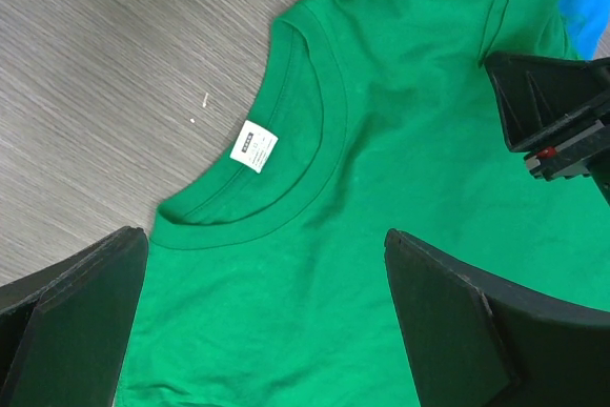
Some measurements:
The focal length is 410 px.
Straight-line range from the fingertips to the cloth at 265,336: 214 millimetres.
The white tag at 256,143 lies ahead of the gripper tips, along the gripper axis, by 138 millimetres.
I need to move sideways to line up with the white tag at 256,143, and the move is 9 millimetres to the left.
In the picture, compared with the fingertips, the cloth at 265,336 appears lower.
